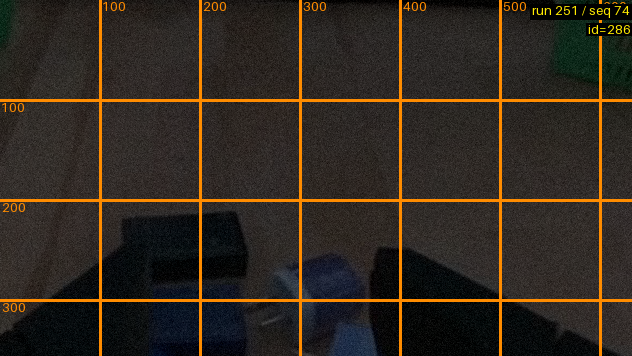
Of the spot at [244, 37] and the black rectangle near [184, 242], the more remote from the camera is the spot at [244, 37].
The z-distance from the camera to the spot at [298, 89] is 510 millimetres.
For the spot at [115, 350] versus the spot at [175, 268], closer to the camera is the spot at [115, 350].
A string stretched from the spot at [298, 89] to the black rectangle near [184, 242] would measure 199 millimetres.
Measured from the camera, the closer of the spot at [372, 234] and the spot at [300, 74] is the spot at [372, 234].
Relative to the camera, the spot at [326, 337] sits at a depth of 331 millimetres.
